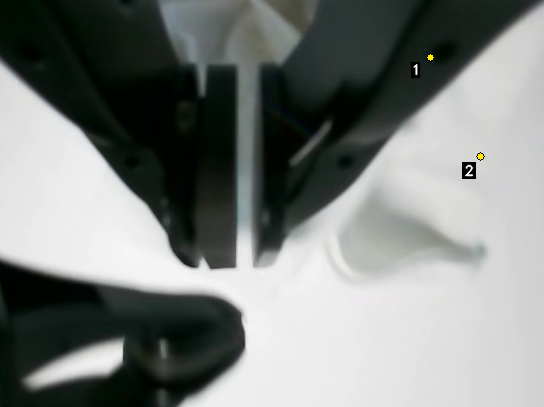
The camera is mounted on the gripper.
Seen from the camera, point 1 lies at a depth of 64 mm.
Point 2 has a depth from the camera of 254 mm.
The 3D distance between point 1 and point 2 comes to 209 mm.
